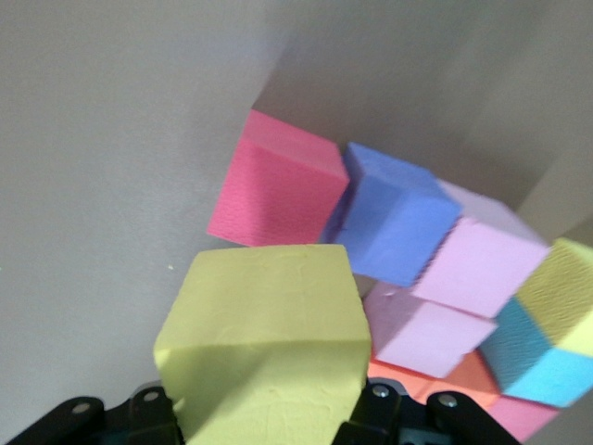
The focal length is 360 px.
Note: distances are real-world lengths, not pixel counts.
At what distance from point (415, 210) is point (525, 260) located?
0.267 ft

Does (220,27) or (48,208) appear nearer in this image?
(220,27)

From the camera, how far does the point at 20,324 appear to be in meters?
0.310

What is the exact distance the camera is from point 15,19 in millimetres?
195

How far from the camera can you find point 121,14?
0.195 metres

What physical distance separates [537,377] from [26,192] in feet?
1.325

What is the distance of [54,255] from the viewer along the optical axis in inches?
10.79

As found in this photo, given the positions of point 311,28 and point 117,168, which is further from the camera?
point 117,168

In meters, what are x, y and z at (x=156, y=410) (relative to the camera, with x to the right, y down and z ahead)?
(-0.042, 0.054, 0.104)

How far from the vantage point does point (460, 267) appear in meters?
0.214

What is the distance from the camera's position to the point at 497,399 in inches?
11.29

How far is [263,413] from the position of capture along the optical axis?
0.355 ft

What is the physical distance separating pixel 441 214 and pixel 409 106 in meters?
0.076

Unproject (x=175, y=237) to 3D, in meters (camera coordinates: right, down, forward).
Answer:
(-0.093, 0.010, 0.269)

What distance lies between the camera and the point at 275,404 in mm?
107

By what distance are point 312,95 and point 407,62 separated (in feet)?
0.193

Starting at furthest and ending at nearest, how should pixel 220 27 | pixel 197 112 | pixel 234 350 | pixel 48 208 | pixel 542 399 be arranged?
pixel 542 399
pixel 48 208
pixel 197 112
pixel 220 27
pixel 234 350

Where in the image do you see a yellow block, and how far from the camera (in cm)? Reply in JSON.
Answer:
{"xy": [263, 349], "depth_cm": 10.0}
